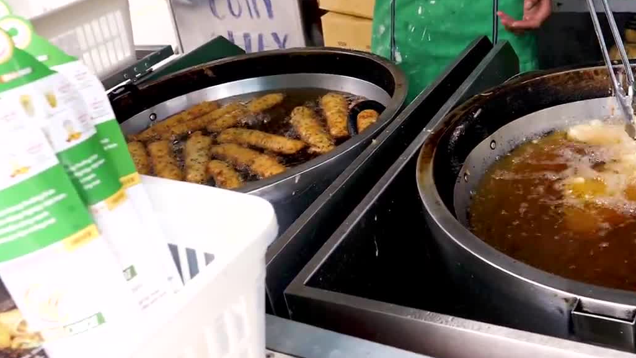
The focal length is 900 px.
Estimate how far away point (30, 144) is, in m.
0.891
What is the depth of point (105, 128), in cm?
95.1
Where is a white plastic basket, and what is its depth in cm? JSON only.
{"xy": [81, 20], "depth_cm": 177.3}
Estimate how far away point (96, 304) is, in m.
0.932
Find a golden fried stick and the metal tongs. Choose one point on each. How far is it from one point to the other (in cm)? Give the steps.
Golden fried stick: at (261, 140), depth ≈ 171.3 cm
Metal tongs: at (620, 91), depth ≈ 147.0 cm
Gap across the image ≈ 62.6 cm
Depth gap = 171.3 − 147.0 = 24.3 cm
Total distance = √(gap across the image² + depth gap²) = √(62.6² + 24.3²) = 67.2 cm
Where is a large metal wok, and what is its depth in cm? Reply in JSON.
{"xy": [278, 79], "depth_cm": 195.3}
